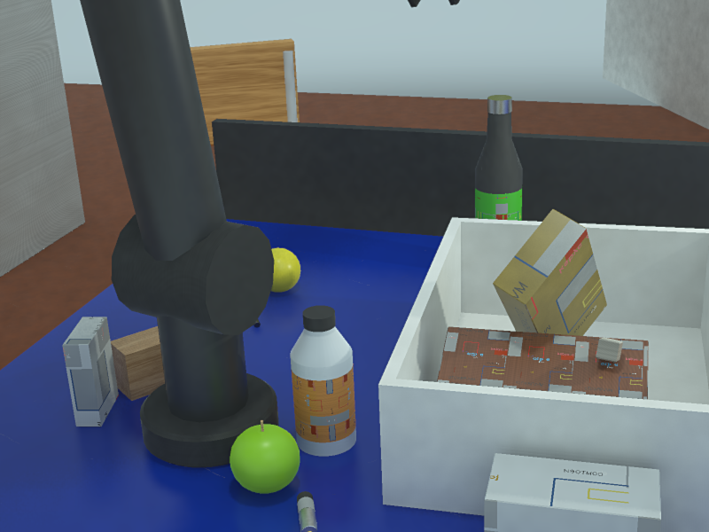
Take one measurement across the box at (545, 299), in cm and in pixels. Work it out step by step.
Physical span ≈ 11.4 cm
Opposite edges: (520, 331), (590, 244)
Span in the image = √((590 - 520)² + (331 - 244)²) = 112 px
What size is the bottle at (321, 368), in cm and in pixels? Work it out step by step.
Physical span ≈ 14.4 cm
Opposite edges: (318, 305), (327, 455)
Span in the image = √((327 - 318)² + (455 - 305)²) = 150 px
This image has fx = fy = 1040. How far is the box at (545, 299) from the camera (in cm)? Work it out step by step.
Distance from the camera = focal length · physical span / span in the image = 1040 · 11.4 / 112 = 105.9 cm
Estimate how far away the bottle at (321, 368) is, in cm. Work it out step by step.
Distance from the camera = focal length · physical span / span in the image = 1040 · 14.4 / 150 = 99.8 cm
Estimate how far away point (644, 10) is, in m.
5.369
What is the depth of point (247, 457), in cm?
90.7
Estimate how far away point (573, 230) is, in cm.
97.6
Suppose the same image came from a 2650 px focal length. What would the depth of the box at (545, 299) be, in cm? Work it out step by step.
Distance from the camera = focal length · physical span / span in the image = 2650 · 11.4 / 112 = 269.7 cm
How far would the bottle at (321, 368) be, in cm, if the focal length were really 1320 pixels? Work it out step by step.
Distance from the camera = focal length · physical span / span in the image = 1320 · 14.4 / 150 = 126.7 cm
